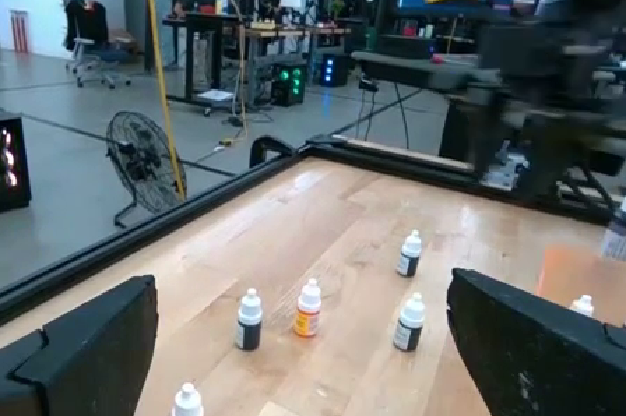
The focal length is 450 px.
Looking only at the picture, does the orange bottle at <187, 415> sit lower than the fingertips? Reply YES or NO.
YES.
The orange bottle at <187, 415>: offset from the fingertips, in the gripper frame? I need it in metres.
Left: 0.050 m, down: 0.142 m and forward: 0.100 m.
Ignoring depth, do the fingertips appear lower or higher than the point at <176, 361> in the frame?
Higher.
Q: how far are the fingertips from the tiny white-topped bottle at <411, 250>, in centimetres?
38.0 cm.
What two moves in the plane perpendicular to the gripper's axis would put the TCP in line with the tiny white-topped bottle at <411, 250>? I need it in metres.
Right: 0.144 m and down: 0.145 m.
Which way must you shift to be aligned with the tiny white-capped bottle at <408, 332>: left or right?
Right.
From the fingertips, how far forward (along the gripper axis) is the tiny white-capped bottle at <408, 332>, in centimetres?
20.6 cm.
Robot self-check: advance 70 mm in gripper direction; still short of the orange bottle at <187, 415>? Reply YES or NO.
YES.
